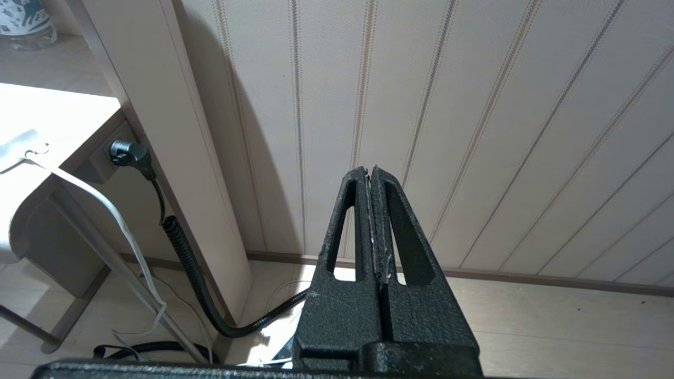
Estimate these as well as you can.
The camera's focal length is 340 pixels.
1. Given the spot at pixel <41, 161> and the spot at pixel <246, 86>, return the one farther from the camera. Answer in a sentence.
Of the spot at pixel <41, 161> and the spot at pixel <246, 86>, the one farther from the camera is the spot at pixel <246, 86>.
2. Given the spot at pixel <571, 288> and the spot at pixel <16, 198>, return the one farther from the camera. Answer in a sentence.
Of the spot at pixel <571, 288> and the spot at pixel <16, 198>, the one farther from the camera is the spot at pixel <571, 288>.
3. Given the spot at pixel <585, 297> and the spot at pixel <209, 67>, return the one farther from the camera. Answer in a sentence.
Of the spot at pixel <585, 297> and the spot at pixel <209, 67>, the one farther from the camera is the spot at pixel <585, 297>.
4. Please report the distance between the lens and the spot at pixel <296, 266>. Answer in a sentence.
The image puts the spot at pixel <296, 266> at a depth of 112.8 centimeters.
5. From the spot at pixel <585, 297>, how far is the spot at pixel <246, 86>? Answer in a sentence.
The spot at pixel <585, 297> and the spot at pixel <246, 86> sit about 117.4 centimeters from each other.
